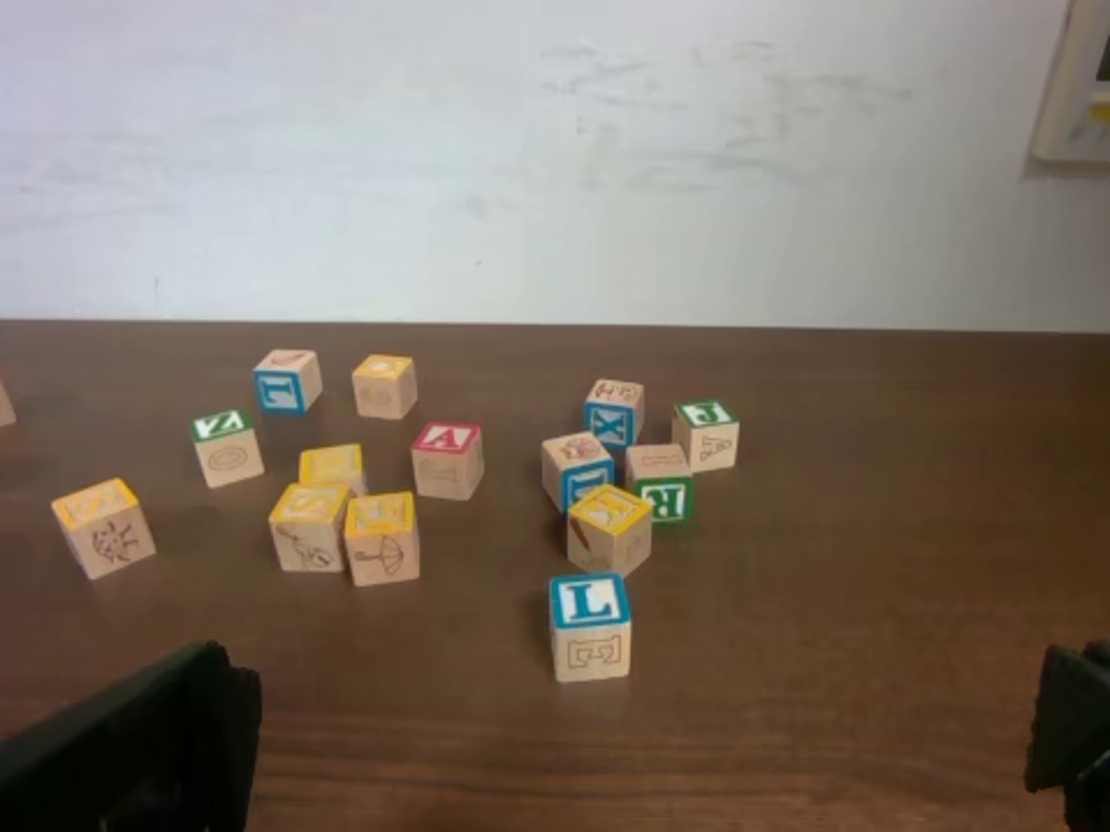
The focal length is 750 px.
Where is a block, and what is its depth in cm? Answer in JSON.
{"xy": [592, 601], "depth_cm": 30.4}
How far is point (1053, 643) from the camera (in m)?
0.330
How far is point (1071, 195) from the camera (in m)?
0.584
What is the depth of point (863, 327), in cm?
63.9
